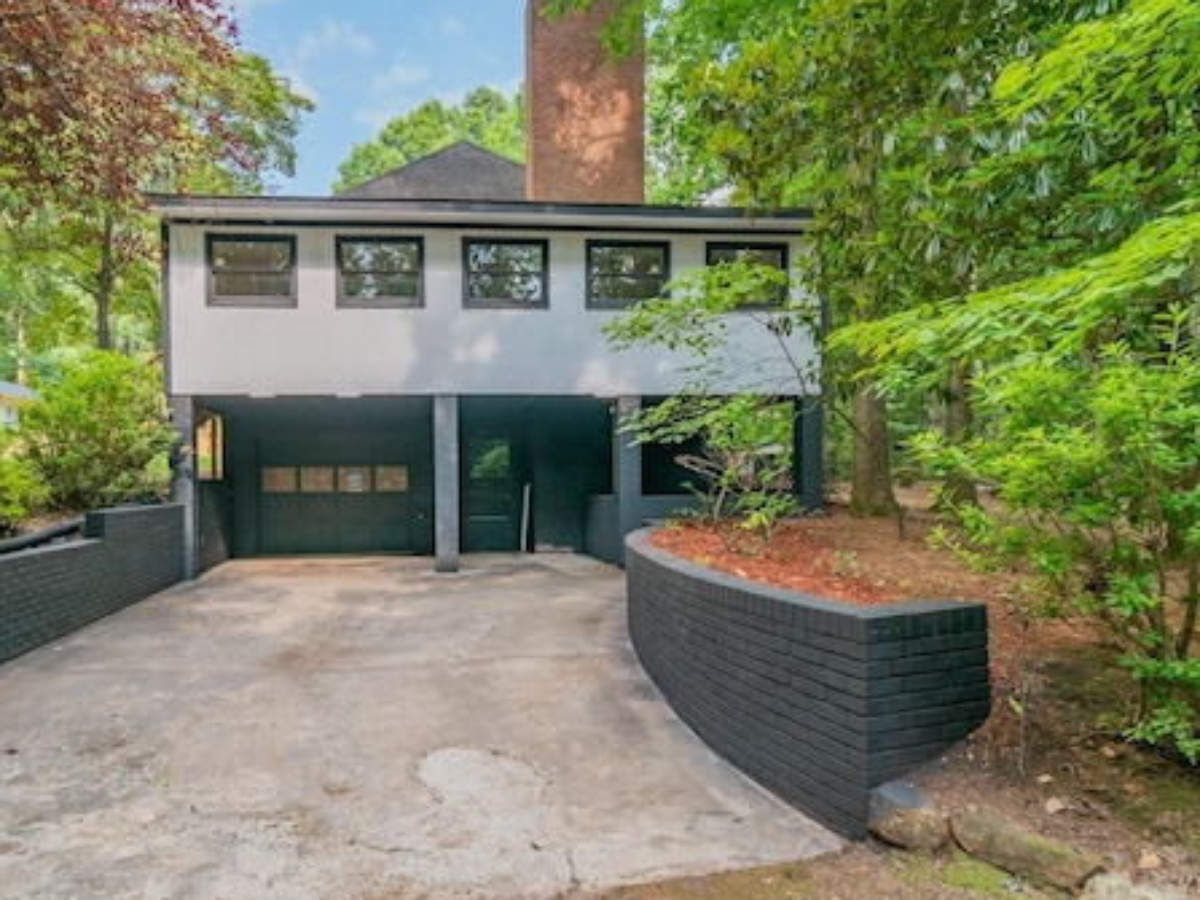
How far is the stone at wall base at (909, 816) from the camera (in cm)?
287.1
